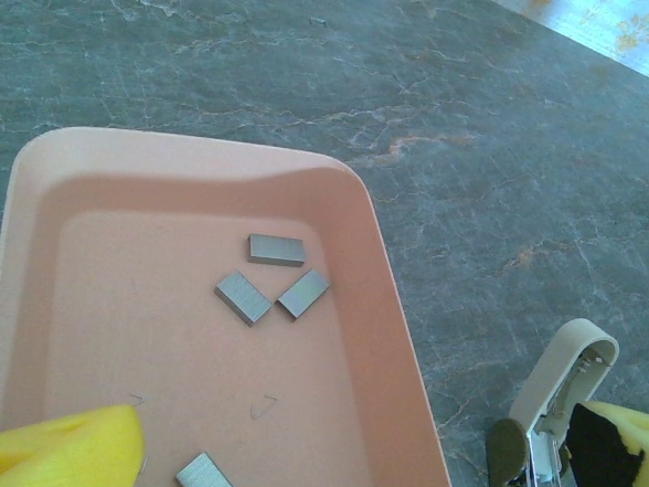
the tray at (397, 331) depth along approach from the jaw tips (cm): 7.4
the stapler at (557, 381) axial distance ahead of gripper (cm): 7.7
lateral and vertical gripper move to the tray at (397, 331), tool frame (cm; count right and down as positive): (1.7, 2.6)
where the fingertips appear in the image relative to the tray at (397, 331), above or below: below
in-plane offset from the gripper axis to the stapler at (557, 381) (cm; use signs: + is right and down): (8.7, 5.3)
